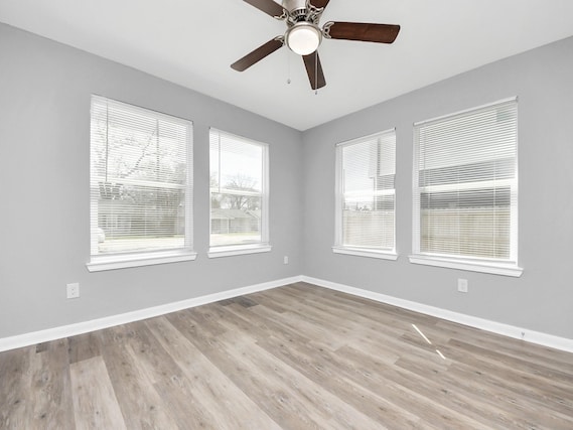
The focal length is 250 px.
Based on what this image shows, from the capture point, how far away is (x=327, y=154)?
4.04m

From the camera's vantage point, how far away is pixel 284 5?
5.14 ft

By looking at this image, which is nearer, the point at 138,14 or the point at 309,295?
the point at 138,14

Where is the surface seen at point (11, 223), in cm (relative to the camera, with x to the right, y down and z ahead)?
(-225, 7, 218)

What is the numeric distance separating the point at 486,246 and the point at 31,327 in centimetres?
429

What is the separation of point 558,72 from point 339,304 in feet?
10.3

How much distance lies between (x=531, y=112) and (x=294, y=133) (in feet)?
10.1

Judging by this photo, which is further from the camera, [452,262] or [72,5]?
[452,262]

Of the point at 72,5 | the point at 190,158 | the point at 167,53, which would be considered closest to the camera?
the point at 72,5

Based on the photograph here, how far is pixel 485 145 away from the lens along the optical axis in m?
2.48

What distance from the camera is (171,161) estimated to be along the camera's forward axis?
3.04 m

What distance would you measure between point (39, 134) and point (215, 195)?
1.70 meters

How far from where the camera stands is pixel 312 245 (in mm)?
4262

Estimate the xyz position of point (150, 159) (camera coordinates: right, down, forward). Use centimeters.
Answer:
(-152, -62, 289)

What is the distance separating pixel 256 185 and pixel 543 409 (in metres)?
3.55

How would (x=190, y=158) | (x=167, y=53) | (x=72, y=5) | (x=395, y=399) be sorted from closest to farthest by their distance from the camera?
(x=395, y=399), (x=72, y=5), (x=167, y=53), (x=190, y=158)

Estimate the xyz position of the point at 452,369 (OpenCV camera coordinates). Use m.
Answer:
(1.23, 1.14, 1.78)

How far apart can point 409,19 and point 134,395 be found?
330 centimetres

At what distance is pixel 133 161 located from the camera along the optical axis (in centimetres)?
278

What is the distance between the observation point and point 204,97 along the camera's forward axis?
3270 millimetres

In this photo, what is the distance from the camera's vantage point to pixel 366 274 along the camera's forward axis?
3436mm

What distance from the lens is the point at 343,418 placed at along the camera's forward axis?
137 centimetres

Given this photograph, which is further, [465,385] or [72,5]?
[72,5]
